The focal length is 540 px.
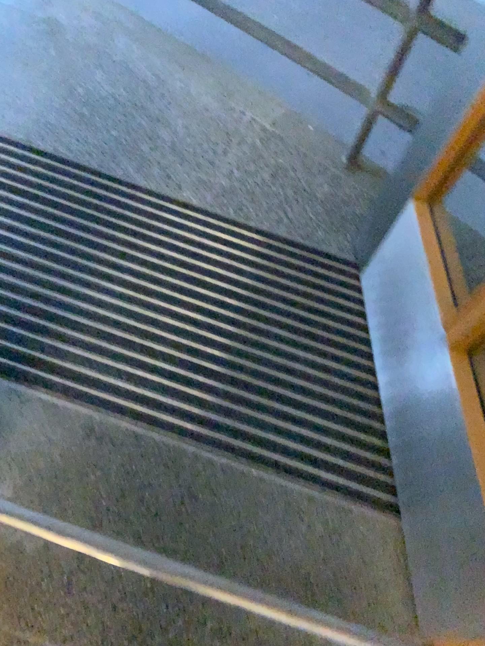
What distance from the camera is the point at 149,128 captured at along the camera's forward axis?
1.63m

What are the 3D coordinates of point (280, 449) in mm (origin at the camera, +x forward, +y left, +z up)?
(1195, -86, -295)

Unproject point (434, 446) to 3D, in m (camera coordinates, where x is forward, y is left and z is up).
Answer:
(1.02, -0.37, -0.25)

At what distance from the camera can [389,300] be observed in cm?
128

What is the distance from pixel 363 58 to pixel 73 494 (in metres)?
3.51

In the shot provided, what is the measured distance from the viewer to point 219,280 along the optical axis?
1.40 metres

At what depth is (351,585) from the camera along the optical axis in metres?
1.08

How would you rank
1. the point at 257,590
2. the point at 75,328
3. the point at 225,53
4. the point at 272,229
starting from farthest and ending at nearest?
the point at 225,53, the point at 272,229, the point at 75,328, the point at 257,590

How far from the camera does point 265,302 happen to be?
1.39m

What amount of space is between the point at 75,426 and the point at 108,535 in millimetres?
233

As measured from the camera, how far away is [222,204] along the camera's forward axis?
5.02ft

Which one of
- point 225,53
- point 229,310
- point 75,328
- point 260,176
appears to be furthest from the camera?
point 225,53

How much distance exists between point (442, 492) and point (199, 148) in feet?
3.81

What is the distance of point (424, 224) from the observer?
3.74 ft

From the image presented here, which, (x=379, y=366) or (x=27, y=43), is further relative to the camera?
(x=27, y=43)

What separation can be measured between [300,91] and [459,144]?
2.53 meters

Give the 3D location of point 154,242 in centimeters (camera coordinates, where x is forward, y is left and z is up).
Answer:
(142, 23, 20)

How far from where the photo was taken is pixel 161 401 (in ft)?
3.94

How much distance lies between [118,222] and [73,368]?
0.44 metres

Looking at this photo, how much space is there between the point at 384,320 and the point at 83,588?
0.88m

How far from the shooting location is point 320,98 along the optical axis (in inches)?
130

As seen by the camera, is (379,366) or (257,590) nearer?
(257,590)

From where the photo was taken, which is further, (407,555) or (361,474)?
(361,474)
